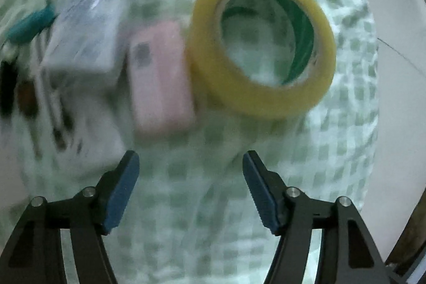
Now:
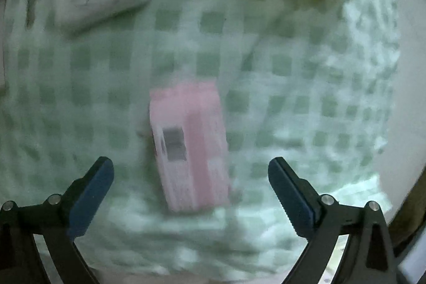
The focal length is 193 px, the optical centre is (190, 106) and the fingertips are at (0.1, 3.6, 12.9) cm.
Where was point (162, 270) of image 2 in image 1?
out of view
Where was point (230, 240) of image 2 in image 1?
out of view
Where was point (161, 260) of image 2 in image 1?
out of view
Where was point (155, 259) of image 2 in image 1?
out of view
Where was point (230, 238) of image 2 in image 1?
out of view
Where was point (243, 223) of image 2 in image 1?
out of view
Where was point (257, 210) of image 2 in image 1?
[233, 277]
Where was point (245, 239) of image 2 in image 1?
out of view
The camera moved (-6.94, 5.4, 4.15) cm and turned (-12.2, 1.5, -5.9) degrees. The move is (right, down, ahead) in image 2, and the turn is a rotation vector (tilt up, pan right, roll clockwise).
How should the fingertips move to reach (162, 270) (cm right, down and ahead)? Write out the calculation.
Same point in image 1: out of view, so can't triangulate
Depth by eye ≈ 14.4 cm
Right of the camera ≈ -2.9 cm
Down from the camera ≈ 16.9 cm
From the fingertips = (right, down, depth) - fingertips = (-2.9, 16.9, 14.4) - (0.1, 3.6, 12.9) = (-3.0, 13.3, 1.5) cm
Would the fingertips close on that exact spot? no
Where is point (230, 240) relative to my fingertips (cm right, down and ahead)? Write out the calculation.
Same point in image 1: out of view, so can't triangulate
Depth by eye ≈ 13.5 cm
Right of the camera ≈ 3.4 cm
Down from the camera ≈ 11.6 cm
From the fingertips = (right, down, depth) - fingertips = (3.4, 11.6, 13.5) - (0.1, 3.6, 12.9) = (3.3, 8.0, 0.6) cm
Would the fingertips close on that exact spot? no
